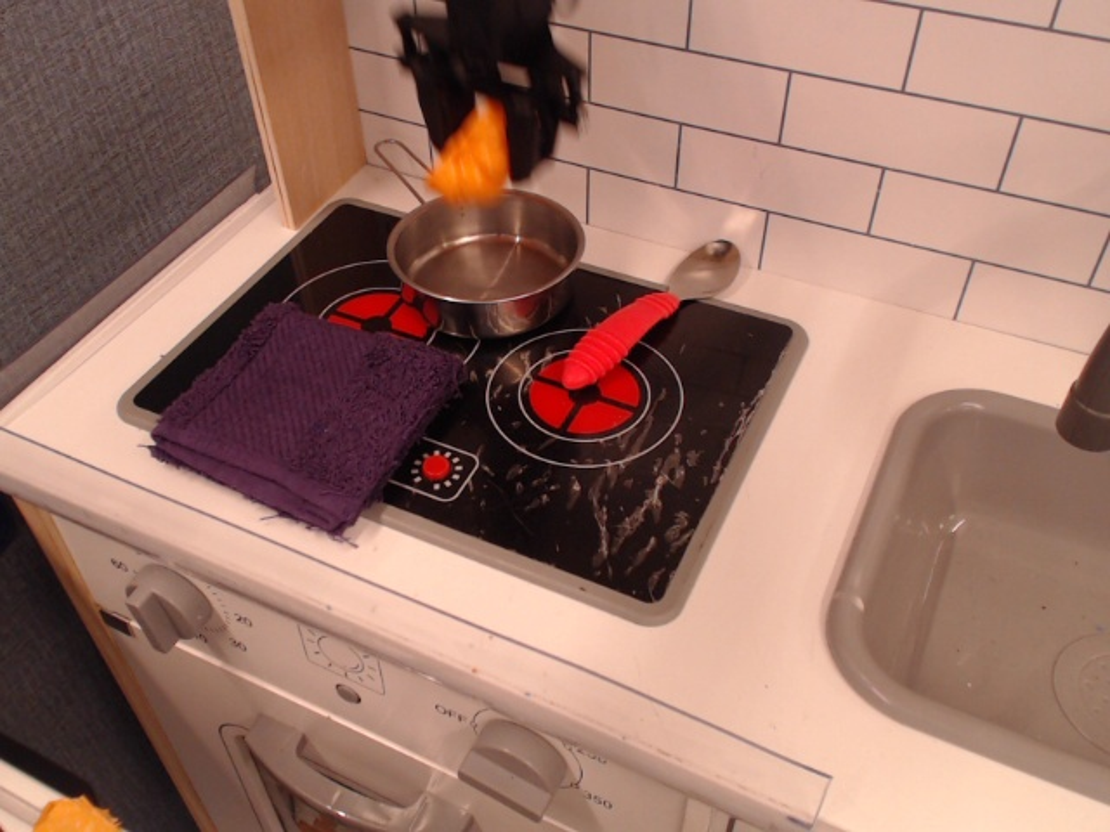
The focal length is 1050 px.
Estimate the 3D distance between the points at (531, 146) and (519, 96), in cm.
2.5
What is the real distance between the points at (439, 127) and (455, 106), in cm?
1.4
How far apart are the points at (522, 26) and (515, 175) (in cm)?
6.8
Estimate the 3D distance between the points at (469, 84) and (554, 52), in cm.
4.8
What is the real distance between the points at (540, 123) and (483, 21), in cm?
5.2
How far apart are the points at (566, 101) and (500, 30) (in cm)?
4.1
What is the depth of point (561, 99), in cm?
47.5
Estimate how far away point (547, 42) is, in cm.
47.2
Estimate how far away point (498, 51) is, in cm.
46.4
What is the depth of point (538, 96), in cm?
47.1
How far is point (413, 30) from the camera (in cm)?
48.5
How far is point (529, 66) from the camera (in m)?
0.460
